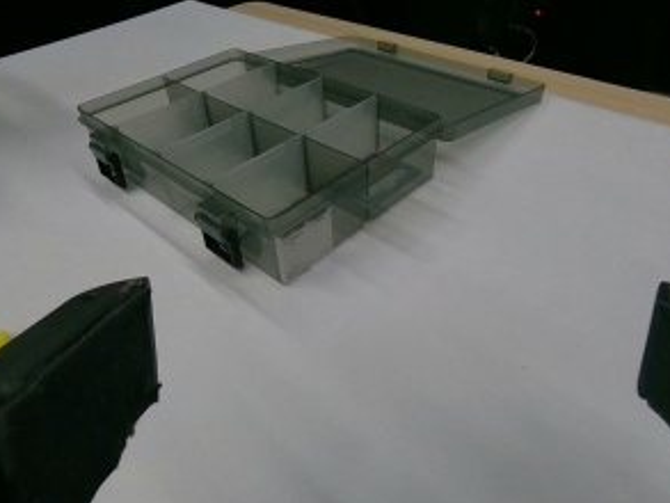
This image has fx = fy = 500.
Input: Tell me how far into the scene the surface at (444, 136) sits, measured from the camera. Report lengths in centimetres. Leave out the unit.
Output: 29.9
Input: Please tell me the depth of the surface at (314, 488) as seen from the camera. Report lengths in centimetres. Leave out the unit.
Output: 17.3
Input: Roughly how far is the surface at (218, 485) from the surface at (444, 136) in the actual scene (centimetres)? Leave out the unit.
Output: 22.4
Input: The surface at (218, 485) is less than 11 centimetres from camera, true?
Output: No
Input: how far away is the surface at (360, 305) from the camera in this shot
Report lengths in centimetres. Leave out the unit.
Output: 23.5
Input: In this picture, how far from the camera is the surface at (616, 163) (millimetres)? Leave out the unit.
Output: 308
